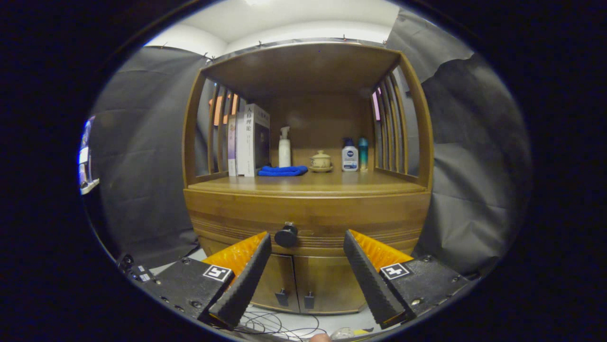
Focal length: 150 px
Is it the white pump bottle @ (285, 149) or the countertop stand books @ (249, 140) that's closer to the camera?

Measured from the camera, the closer of the white pump bottle @ (285, 149) and the countertop stand books @ (249, 140) is the countertop stand books.

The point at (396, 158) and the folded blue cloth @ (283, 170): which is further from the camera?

As for the point at (396, 158) and the folded blue cloth @ (283, 170), the farther away is the folded blue cloth @ (283, 170).

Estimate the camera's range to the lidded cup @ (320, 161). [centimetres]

The lidded cup @ (320, 161) has a depth from the camera of 51.9 centimeters.

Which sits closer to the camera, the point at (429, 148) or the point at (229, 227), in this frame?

Comparing the point at (429, 148) with the point at (229, 227), the nearer to the camera is the point at (429, 148).

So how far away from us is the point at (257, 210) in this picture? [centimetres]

The estimated depth of the point at (257, 210) from the camera is 26.2 centimeters.

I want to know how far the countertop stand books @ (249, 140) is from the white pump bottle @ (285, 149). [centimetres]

The 3D distance between the countertop stand books @ (249, 140) and the white pump bottle @ (285, 149) comes to 15.1 centimeters.

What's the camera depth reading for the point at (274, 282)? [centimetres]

The camera depth at the point at (274, 282) is 28.9 centimeters.

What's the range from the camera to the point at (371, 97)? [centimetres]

From where the picture was taken, the point at (371, 97) is about 50.7 centimeters away.

